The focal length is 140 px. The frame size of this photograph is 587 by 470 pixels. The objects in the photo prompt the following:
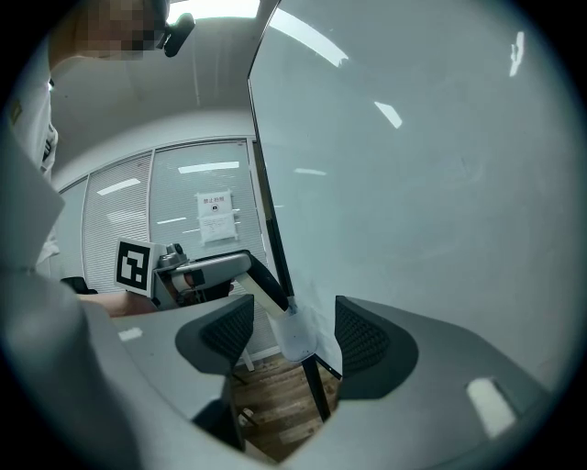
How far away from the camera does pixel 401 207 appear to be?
8.4 centimetres

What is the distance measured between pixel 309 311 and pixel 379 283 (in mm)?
146

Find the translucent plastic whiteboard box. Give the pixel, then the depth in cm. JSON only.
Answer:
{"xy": [294, 339], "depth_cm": 18.9}

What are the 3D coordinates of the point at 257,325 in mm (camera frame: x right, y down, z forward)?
(-346, 877, 1138)

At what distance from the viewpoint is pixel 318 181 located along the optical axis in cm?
15.6

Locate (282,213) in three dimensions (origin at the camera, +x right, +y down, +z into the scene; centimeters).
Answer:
(-2.3, -3.5, 26.0)

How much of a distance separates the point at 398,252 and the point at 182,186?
1.570 meters

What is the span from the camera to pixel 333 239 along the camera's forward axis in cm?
15.3

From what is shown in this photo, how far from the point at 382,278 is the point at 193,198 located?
4.780 ft

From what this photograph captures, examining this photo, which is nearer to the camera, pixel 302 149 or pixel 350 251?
pixel 350 251

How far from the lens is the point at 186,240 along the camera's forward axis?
1.033m

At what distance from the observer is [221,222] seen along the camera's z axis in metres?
1.153

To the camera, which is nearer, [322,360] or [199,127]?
[322,360]

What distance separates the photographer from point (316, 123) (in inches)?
5.34

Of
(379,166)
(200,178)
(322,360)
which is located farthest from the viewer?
(200,178)

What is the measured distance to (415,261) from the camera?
0.259 ft

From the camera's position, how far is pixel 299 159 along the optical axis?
0.180 m

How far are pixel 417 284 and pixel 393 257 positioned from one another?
1.09 inches
